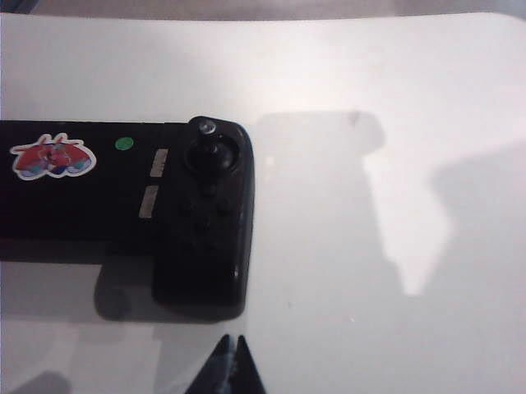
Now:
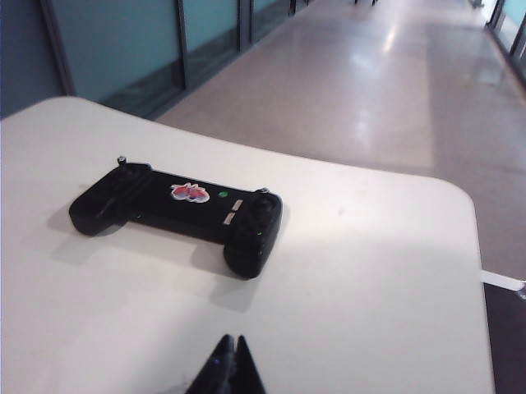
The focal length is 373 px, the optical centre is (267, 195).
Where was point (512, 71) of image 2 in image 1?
out of view
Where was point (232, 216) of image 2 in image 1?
[153, 194]
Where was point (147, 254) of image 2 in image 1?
[4, 315]
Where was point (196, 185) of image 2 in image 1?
[62, 135]
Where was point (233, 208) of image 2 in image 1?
[153, 173]
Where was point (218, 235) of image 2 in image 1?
[135, 245]
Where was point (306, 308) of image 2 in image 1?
[353, 357]
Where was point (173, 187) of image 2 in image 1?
[13, 154]
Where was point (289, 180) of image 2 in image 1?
[245, 72]
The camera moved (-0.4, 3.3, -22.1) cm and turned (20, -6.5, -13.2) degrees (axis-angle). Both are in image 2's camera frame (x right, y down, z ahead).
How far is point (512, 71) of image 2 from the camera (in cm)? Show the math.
Same point in image 1: out of view, so can't triangulate
Depth ≈ 325.2 cm
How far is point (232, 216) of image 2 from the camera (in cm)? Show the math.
Same point in image 1: (153, 194)
Lens distortion: small
Without the rotation = (153, 194) rotated by (-20, 6.5, 13.2) degrees = (181, 304)
Parallax in y = 304 − 216 = 88 px
Pixels from centre = 304 − 195 = 109 px
Depth = (focal length × move down − pixels from centre × move ahead) / parallax = (373 × 3.3 − 109 × (-22.1)) / 88 = (1230.9 − (-2408.9)) / 88 = 3639.8 / 88 = 41.4 cm
